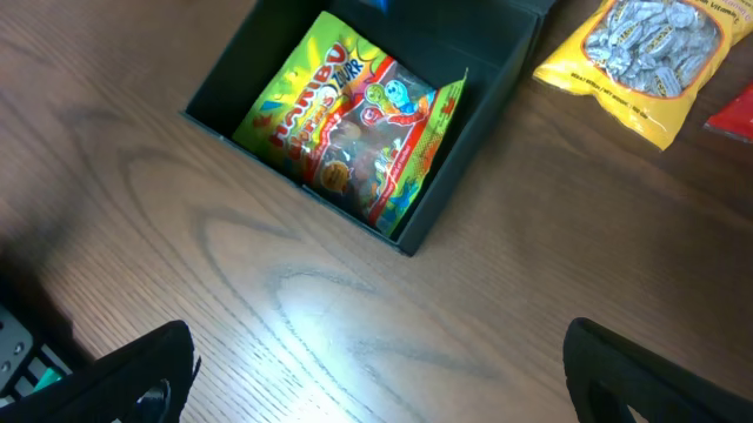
Which direction, right or left as seen in the image, should the yellow packet located at x=641, y=56 be nudged to get it closer to the Haribo packet located at x=346, y=122? Left.
Which side of centre would the yellow packet located at x=641, y=56 appear on in a copy of this photo wrongly mirrored left-to-right twice, left or right? Right.
Discarding the one that sits higher in the picture, which of the yellow packet located at x=641, y=56 or the Haribo packet located at x=346, y=122 is kept? The Haribo packet.
